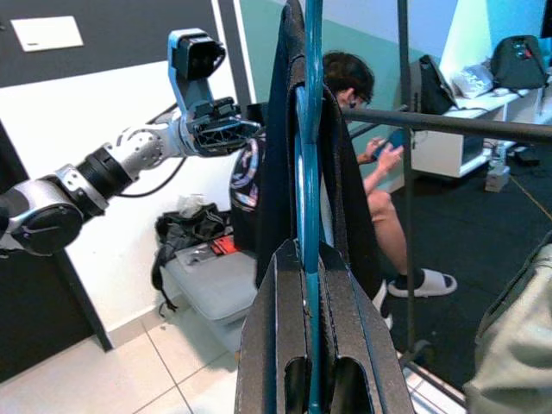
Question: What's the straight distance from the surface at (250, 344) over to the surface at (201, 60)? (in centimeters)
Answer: 37.1

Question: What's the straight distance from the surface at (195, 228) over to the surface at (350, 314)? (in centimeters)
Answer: 117.4

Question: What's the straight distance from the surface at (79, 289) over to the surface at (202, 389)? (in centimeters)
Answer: 50.0

